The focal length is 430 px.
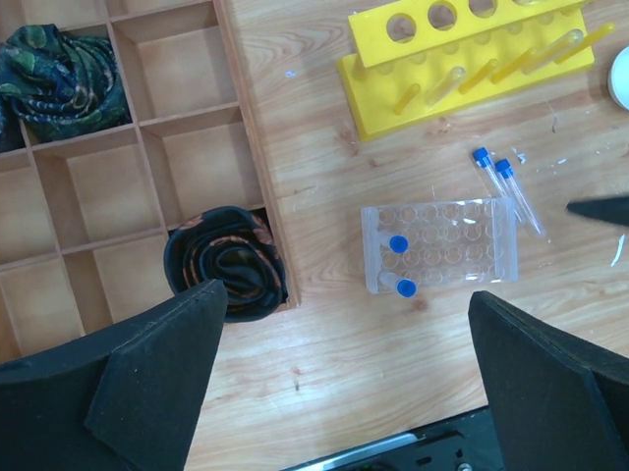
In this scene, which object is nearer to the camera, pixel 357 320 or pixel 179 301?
pixel 179 301

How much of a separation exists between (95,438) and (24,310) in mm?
386

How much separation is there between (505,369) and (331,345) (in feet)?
0.98

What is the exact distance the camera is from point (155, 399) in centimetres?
10.1

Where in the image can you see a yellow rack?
(465,60)

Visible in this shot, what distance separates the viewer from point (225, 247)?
331 mm

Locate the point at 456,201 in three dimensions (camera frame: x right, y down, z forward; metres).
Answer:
(0.134, -0.032, 0.391)

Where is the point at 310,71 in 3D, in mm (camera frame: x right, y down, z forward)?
(-3, -151, 391)

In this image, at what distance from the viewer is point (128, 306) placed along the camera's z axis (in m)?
0.40

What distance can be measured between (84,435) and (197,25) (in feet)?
1.24

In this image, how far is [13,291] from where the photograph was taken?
39.4cm

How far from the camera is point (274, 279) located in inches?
13.18

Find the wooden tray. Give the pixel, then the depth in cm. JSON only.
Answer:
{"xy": [70, 185], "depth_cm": 38.6}

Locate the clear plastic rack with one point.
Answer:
[440,245]

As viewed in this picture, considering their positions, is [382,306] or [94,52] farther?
[382,306]

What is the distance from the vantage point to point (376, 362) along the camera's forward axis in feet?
1.31

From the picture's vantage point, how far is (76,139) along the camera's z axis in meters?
0.35

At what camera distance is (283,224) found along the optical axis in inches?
15.57

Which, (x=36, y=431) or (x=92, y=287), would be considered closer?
(x=36, y=431)

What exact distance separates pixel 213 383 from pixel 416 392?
0.19 meters
